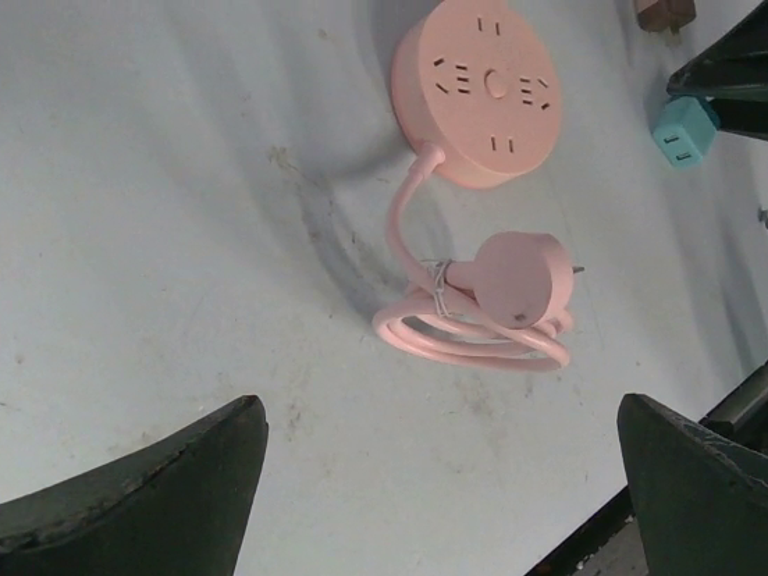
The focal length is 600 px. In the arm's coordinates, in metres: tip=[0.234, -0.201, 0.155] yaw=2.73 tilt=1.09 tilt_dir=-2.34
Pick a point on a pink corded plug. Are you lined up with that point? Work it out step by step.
Pink corded plug: at (493, 299)
Spot straight below the gripper: (258, 400)
Error right in the picture ≈ 0.056 m
Error up in the picture ≈ 0.039 m
Picture right, in the arm's axes = (cos(yaw), sin(yaw)) = (cos(2.73), sin(2.73)) = (-0.916, 0.400)
Picture up, in the arm's axes = (-sin(yaw), cos(yaw)) = (-0.400, -0.916)
Move = error right × picture right + error up × picture up = 0.056 × (-0.916, 0.400) + 0.039 × (-0.400, -0.916) = (-0.067, -0.013) m
Target = tip + move = (0.234, -0.201) + (-0.067, -0.013) = (0.167, -0.214) m
Distance to move = √((-0.067)² + (-0.013)²) = 0.068 m
Lined up (within 0.02 m)? 0.068 ≥ 0.02, so no
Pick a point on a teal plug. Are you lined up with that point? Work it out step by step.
Teal plug: at (686, 128)
Spot straight below the gripper: (258, 400)
Error right in the picture ≈ 0.302 m
Error up in the picture ≈ 0.201 m
Picture right, in the arm's axes = (cos(yaw), sin(yaw)) = (cos(2.73), sin(2.73)) = (-0.916, 0.400)
Picture up, in the arm's axes = (-sin(yaw), cos(yaw)) = (-0.400, -0.916)
Move = error right × picture right + error up × picture up = 0.302 × (-0.916, 0.400) + 0.201 × (-0.400, -0.916) = (-0.357, -0.063) m
Target = tip + move = (0.234, -0.201) + (-0.357, -0.063) = (-0.123, -0.264) m
Distance to move = √((-0.357)² + (-0.063)²) = 0.363 m
Lined up (within 0.02 m)? 0.363 ≥ 0.02, so no
